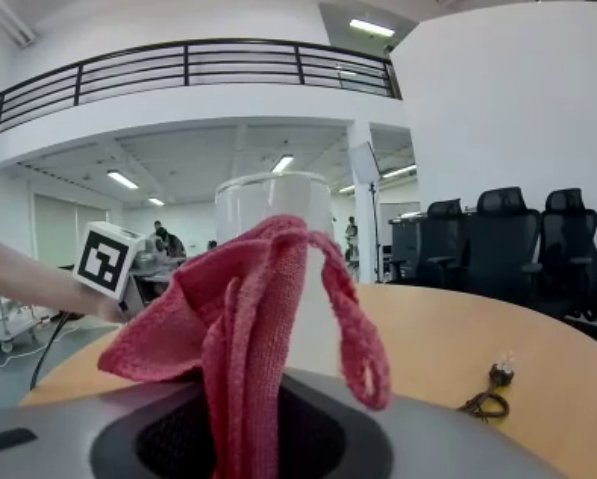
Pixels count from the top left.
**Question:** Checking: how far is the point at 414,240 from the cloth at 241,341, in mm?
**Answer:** 2727 mm

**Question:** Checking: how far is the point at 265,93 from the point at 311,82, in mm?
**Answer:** 857 mm

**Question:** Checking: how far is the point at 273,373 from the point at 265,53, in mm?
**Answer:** 3820 mm

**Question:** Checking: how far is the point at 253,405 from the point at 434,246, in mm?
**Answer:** 2560 mm

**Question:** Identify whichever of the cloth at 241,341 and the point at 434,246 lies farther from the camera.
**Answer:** The point at 434,246

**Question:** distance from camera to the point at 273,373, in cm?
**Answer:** 9.2 cm

